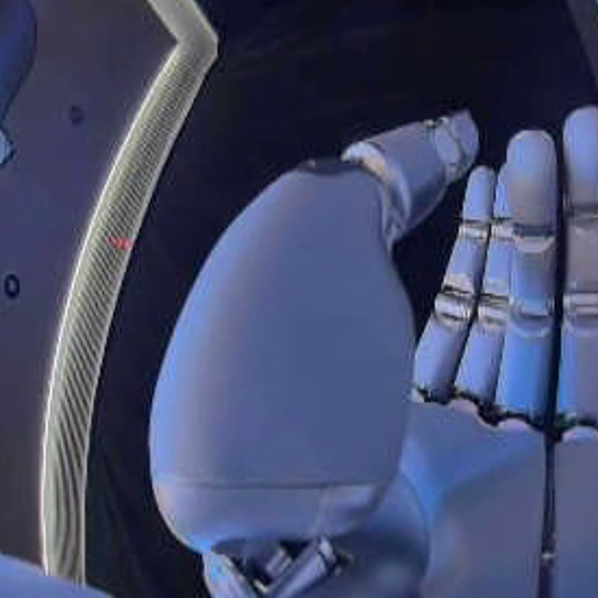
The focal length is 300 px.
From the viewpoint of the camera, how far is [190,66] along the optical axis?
143.1 centimetres

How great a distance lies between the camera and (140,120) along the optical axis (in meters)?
1.303

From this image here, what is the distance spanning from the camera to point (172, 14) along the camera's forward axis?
4.639 ft

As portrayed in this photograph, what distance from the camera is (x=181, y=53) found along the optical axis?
4.670ft

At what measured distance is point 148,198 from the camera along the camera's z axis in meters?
1.300

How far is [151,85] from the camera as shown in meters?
1.361

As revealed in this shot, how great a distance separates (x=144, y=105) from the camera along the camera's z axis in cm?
131.1

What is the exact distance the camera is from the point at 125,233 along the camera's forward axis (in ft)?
4.080
